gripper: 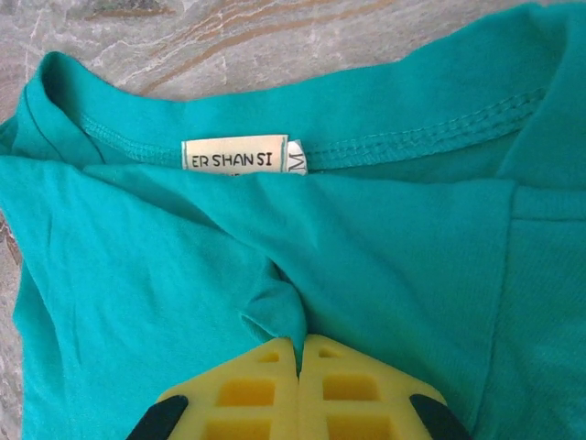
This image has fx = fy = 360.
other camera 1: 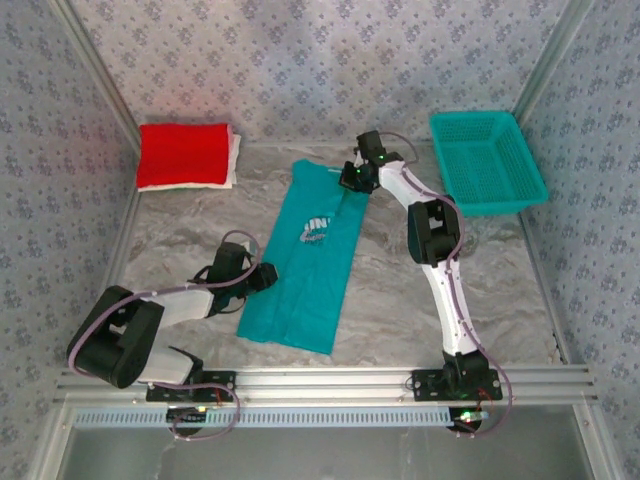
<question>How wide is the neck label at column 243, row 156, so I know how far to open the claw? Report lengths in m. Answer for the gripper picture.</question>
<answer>0.011 m.</answer>
